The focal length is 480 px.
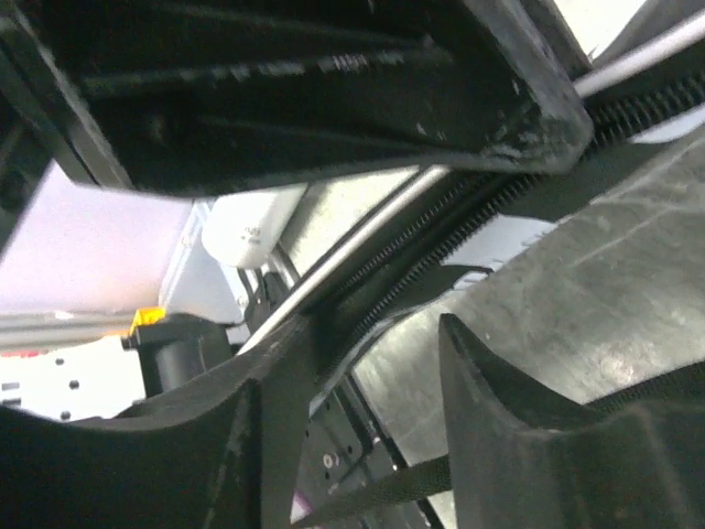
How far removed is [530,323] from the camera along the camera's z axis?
0.906ft

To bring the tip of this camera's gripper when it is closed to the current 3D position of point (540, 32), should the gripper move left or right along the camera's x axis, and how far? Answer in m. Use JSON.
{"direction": "right", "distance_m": 0.020}

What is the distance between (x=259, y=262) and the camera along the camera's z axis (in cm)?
46.2

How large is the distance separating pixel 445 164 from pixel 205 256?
21.90 inches

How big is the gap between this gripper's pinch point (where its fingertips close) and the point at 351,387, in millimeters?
255

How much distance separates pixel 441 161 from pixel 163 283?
67.4 centimetres

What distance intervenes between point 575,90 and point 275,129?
51 mm

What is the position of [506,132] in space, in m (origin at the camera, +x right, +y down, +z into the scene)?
(0.026, -0.023, 0.080)

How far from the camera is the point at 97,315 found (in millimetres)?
678

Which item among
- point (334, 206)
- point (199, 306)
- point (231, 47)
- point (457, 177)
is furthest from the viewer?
point (199, 306)

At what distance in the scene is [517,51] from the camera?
67 mm

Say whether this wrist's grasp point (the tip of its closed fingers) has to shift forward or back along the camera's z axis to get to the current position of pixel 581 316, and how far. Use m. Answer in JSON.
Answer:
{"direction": "forward", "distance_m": 0.104}

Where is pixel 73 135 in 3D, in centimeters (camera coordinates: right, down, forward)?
(-3.8, -1.8, 6.9)

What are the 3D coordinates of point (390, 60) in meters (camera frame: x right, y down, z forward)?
(0.006, -0.030, 0.069)

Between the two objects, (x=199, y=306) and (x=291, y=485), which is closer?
(x=291, y=485)

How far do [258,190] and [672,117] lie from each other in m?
0.070

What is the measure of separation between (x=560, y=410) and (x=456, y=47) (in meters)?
0.056

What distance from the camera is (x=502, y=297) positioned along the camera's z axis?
29.0 cm

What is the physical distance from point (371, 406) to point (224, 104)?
331 millimetres

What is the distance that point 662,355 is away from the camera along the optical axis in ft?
0.727

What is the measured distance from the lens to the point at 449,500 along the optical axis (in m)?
0.317

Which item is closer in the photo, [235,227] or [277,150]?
[277,150]

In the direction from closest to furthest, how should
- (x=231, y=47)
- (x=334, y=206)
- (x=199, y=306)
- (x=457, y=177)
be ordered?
1. (x=231, y=47)
2. (x=457, y=177)
3. (x=334, y=206)
4. (x=199, y=306)

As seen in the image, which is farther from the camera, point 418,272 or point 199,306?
point 199,306

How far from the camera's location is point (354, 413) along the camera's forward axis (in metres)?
0.386

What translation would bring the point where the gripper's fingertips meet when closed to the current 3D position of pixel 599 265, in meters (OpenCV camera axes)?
(0.126, -0.018, 0.097)

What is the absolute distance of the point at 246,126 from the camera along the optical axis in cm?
8.2
